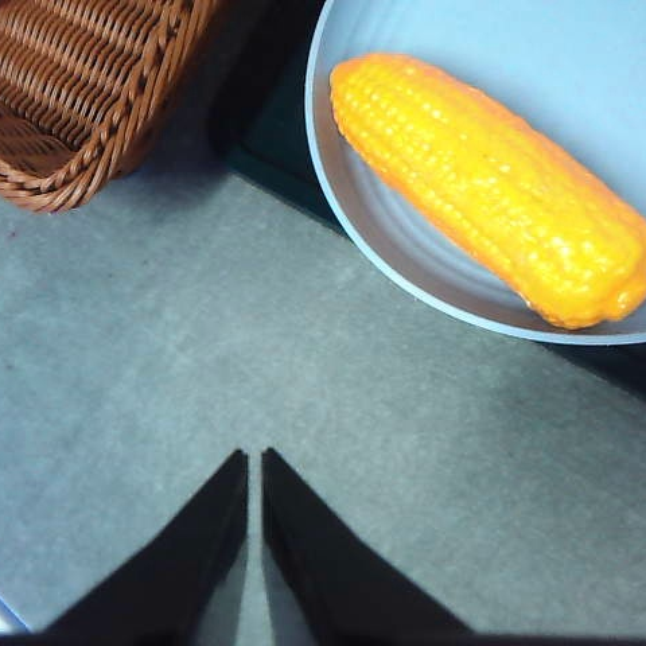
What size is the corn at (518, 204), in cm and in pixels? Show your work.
True size ≈ 13.3 cm
Opposite edges: (350, 61), (637, 305)
Apparent size = √((637 - 350)² + (305 - 61)²) = 377 px
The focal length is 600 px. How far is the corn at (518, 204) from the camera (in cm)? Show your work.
Distance from the camera = focal length · true size / apparent size = 600 · 13.3 / 377 = 21.2 cm
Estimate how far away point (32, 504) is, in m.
0.291
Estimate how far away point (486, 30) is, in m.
0.249
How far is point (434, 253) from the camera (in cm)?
23.8
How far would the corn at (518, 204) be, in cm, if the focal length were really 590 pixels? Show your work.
Distance from the camera = focal length · true size / apparent size = 590 · 13.3 / 377 = 20.8 cm
